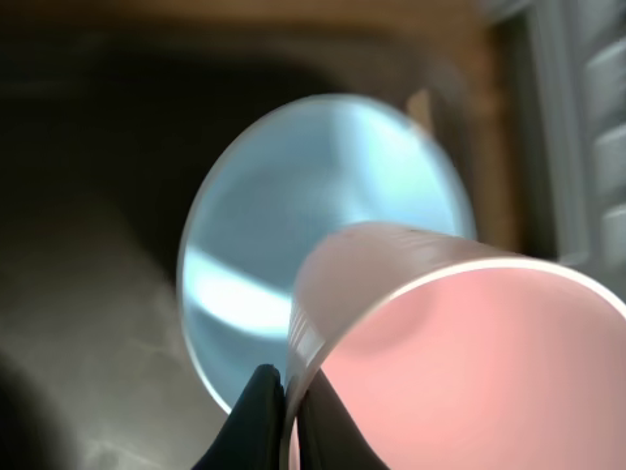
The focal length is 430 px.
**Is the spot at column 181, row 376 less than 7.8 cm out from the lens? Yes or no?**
No

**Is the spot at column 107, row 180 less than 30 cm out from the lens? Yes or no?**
Yes

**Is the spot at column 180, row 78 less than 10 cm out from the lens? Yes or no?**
No

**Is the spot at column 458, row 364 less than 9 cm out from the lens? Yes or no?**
No

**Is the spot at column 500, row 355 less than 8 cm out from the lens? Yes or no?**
No

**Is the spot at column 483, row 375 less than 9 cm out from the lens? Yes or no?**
No

